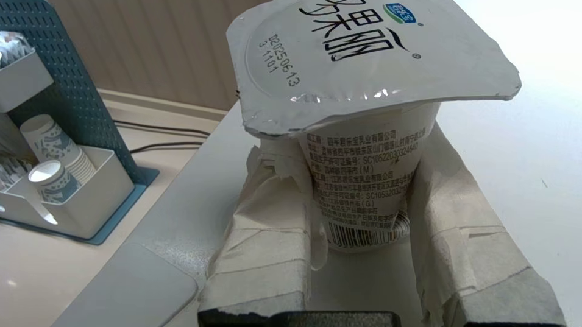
The cup at (56, 182) has a width of 0.079 m.
By my estimate, the cup at (56, 182) is 0.679 m from the camera.
